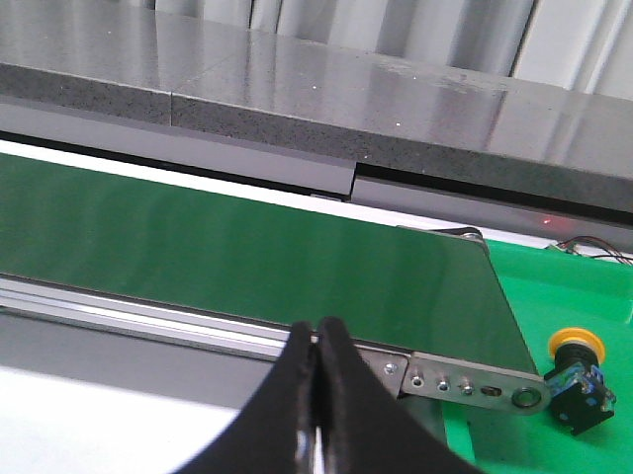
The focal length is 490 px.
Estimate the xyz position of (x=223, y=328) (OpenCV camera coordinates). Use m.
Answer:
(-0.052, 0.059, 0.281)

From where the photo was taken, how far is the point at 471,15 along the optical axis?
3.419ft

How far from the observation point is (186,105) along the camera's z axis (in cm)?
55.2

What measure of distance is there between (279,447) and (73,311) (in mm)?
258

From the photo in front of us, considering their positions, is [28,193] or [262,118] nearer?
[28,193]

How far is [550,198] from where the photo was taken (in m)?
0.586

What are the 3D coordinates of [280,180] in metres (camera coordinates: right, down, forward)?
(-0.040, -0.055, 0.592)

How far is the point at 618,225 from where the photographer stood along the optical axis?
59.3cm

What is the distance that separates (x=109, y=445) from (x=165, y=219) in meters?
0.154

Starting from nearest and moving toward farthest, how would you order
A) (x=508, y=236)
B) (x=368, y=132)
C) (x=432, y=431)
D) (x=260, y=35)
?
1. (x=432, y=431)
2. (x=368, y=132)
3. (x=508, y=236)
4. (x=260, y=35)

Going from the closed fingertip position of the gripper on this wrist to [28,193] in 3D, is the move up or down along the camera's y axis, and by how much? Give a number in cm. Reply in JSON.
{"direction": "up", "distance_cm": 5.6}

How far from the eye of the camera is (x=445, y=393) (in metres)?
0.279

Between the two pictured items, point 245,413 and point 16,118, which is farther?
point 16,118

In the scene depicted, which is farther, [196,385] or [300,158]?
[300,158]

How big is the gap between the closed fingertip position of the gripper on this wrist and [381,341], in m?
0.173

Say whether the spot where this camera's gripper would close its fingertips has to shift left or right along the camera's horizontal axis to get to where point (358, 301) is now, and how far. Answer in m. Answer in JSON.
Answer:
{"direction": "right", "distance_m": 0.026}

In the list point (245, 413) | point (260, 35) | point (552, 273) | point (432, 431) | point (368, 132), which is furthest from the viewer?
point (260, 35)

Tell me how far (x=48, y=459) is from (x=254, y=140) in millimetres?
384

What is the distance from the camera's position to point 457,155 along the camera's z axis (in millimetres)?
554

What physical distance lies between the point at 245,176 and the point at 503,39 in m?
0.746

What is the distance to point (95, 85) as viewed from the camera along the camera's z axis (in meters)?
0.548

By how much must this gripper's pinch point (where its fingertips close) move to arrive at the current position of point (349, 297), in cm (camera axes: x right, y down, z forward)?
(2.0, 1.5, 19.7)

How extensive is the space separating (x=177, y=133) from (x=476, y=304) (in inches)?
15.50

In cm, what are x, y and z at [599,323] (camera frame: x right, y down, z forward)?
(26.6, 9.1, 45.7)

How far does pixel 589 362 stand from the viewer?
1.140 feet

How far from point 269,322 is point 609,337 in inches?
13.13

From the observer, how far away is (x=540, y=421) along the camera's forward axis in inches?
13.36
